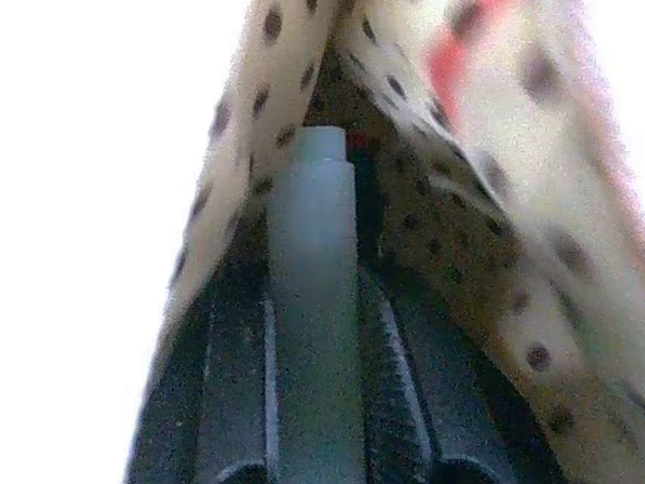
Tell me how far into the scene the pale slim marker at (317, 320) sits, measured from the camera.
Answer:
8.4 centimeters.
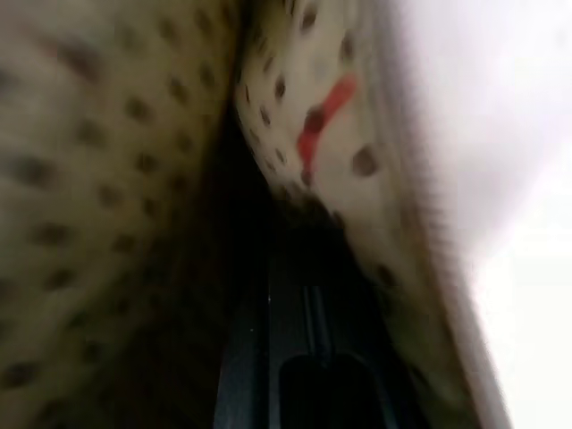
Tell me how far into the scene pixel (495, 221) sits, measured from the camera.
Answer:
6.7 centimeters.
